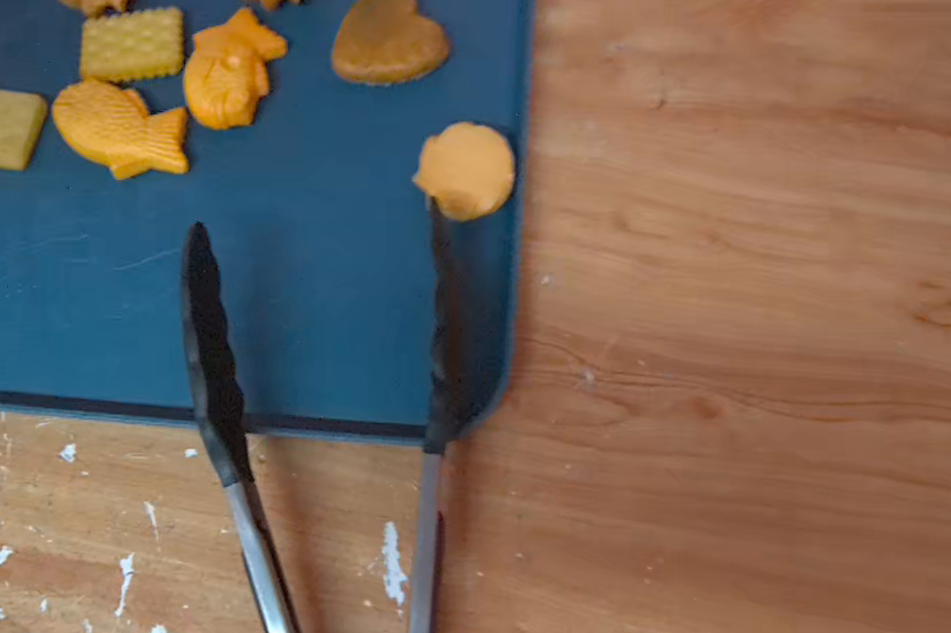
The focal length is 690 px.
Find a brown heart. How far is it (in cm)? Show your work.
Pixel: (389, 45)
Edge pixels: (347, 79), (420, 13)
Apparent size = √((420 - 347)² + (79 - 13)²) = 98 px
Actual size ≈ 4.5 cm
Distance from the camera = focal length × actual size / apparent size = 690 × 4.5 / 98 = 31.7 cm
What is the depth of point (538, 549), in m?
0.262
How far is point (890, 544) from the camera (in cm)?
25.7
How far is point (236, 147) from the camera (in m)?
0.315
